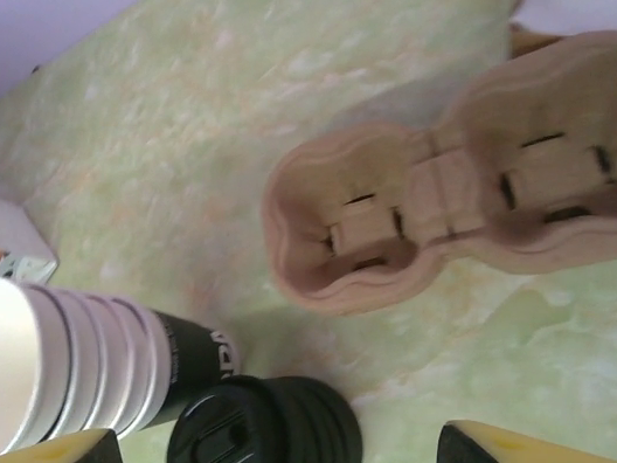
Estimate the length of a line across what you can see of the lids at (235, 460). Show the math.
Real size ~ 11.9 cm
Endpoints: (166, 460), (361, 460)
Size in pixels = 361 - 166 = 195 px
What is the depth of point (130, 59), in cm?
49.4
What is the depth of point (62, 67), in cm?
55.7
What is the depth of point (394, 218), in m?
0.286
